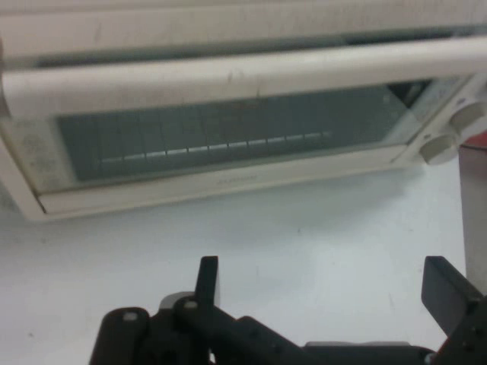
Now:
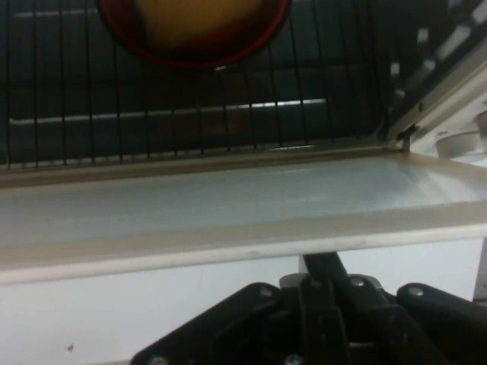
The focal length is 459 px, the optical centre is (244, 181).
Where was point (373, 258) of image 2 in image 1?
[398, 256]
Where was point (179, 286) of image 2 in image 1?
[250, 295]
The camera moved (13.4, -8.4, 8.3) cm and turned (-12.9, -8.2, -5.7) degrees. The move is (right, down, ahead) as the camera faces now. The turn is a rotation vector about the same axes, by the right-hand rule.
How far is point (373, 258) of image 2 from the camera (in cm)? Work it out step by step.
Same point in image 1: (398, 256)
Lens distortion: small
Without the rotation = (398, 256) rotated by (12.9, 8.2, 5.7) degrees = (469, 172)
Shift in x = 469 - 373 = 96 px
Pixels from centre = 469 - 244 = 225 px
Depth = (focal length · move right - pixels from centre · move ahead) / shift = (459 · 13.4 - 225 · 8.3) / 96 = (6150.6 - 1867.5) / 96 = 4283.1 / 96 = 44.6 cm
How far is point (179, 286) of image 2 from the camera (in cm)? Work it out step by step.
Same point in image 1: (250, 295)
Lens distortion: small
Without the rotation = (250, 295) rotated by (12.9, 8.2, 5.7) degrees = (309, 193)
Shift in x = 309 - 179 = 130 px
Pixels from centre = 309 - 244 = 65 px
Depth = (focal length · move right - pixels from centre · move ahead) / shift = (459 · 13.4 - 65 · 8.3) / 130 = (6150.6 - 539.5) / 130 = 5611.1 / 130 = 43.2 cm
